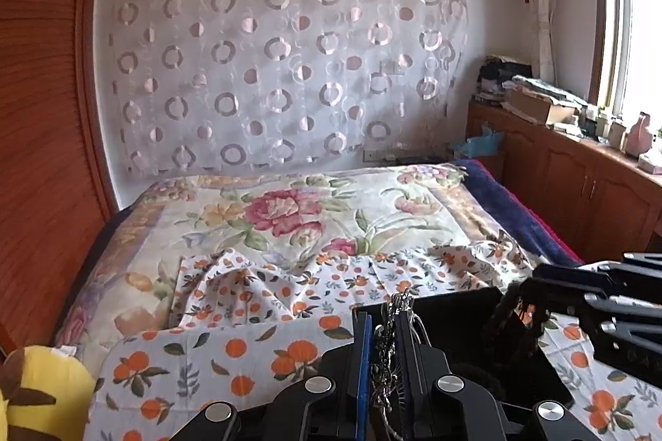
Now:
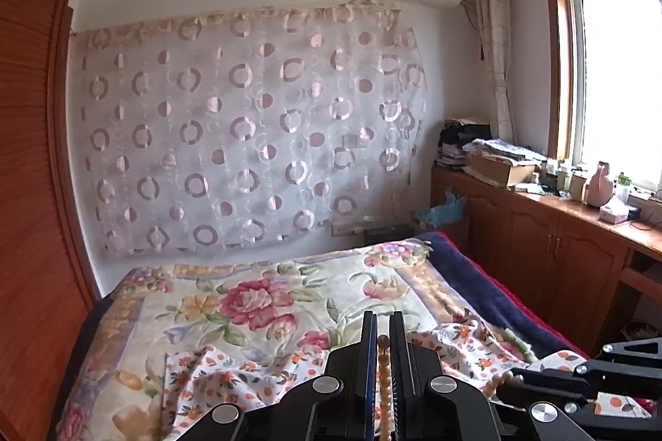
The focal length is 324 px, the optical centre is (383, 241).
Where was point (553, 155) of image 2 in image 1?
[594, 102]
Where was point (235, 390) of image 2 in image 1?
[251, 287]
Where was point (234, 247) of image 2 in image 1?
[262, 167]
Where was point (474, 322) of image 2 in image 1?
[508, 244]
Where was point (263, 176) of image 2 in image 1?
[296, 97]
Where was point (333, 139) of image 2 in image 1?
[370, 64]
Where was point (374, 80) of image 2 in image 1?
[415, 9]
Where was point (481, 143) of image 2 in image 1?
[522, 79]
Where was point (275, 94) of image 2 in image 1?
[313, 17]
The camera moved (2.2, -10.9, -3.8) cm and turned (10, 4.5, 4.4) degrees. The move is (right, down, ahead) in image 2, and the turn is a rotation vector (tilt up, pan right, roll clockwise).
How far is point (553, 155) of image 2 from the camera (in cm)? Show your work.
In image 1: (594, 102)
Lens distortion: too large to triangulate
Depth: about 177.5 cm
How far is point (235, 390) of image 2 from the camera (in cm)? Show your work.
In image 1: (251, 287)
Lens distortion: too large to triangulate
Depth: about 60.5 cm
